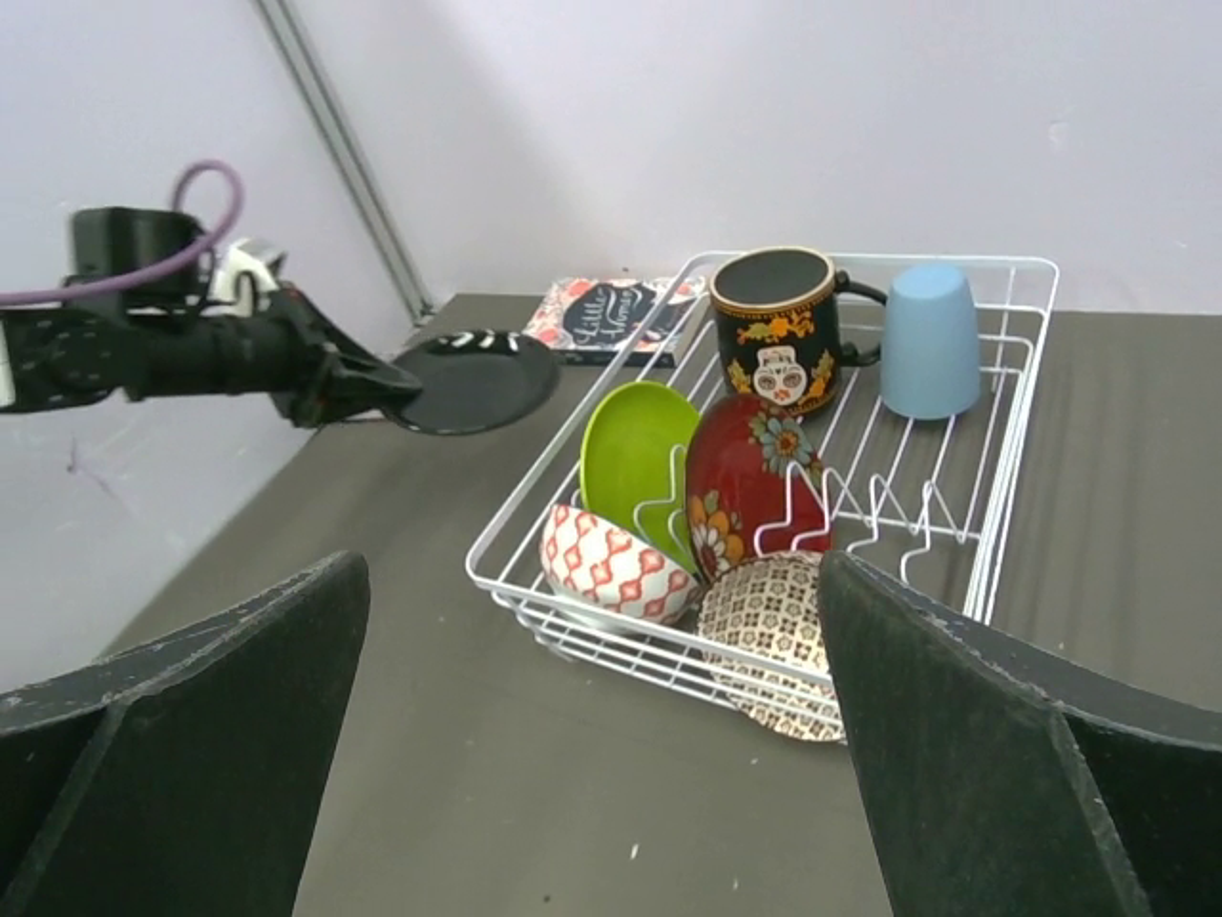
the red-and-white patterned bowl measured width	4.9 cm
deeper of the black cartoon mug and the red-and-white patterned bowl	the black cartoon mug
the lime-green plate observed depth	55.3 cm
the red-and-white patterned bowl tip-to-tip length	10.2 cm
